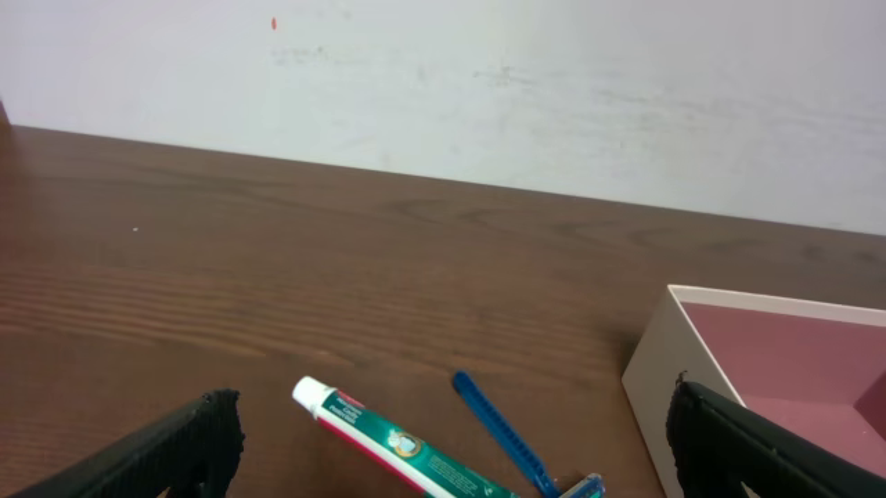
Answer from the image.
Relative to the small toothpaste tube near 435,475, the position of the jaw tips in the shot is higher.
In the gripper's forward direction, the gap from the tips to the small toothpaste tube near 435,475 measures 9.4 centimeters.
